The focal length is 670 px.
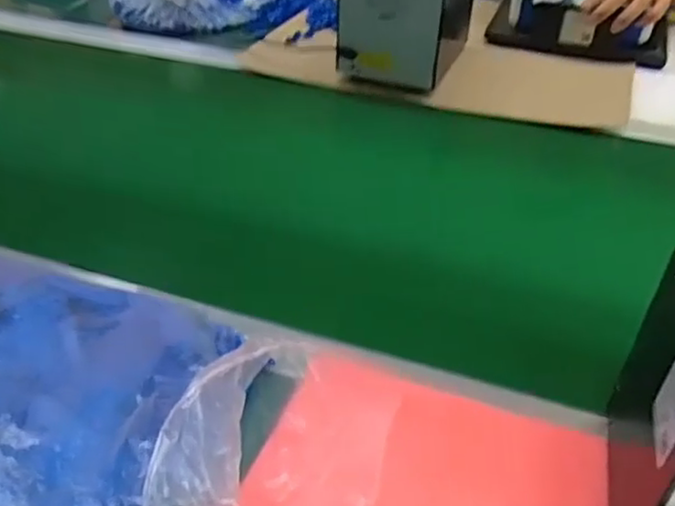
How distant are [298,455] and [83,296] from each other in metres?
0.188

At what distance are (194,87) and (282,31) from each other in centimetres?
15.0

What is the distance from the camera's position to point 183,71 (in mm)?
903

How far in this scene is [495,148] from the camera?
30.80 inches

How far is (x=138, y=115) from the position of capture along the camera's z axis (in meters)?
0.926

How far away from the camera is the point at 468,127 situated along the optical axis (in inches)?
31.12

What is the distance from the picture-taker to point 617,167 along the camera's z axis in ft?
2.418

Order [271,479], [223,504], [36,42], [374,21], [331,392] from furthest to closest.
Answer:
[36,42] → [374,21] → [331,392] → [271,479] → [223,504]

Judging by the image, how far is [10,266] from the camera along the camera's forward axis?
483 mm

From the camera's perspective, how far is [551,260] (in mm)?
788

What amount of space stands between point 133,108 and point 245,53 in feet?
0.570

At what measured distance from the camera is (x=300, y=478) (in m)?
0.393

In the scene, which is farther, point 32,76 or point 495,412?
point 32,76

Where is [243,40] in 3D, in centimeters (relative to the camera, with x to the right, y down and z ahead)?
(-13.0, -29.3, 93.1)

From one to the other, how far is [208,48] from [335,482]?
0.691 metres

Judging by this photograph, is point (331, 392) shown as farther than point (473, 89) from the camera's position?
No

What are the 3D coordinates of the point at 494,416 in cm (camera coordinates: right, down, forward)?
(9.7, 10.2, 41.2)

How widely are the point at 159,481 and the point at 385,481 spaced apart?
0.130 meters

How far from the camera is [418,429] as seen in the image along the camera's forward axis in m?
0.402

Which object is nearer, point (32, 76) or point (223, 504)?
point (223, 504)

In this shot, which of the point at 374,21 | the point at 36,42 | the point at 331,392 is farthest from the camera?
the point at 36,42

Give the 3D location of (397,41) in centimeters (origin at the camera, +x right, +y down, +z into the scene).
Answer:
(6.9, -24.3, 77.6)

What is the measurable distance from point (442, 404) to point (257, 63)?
1.996 feet
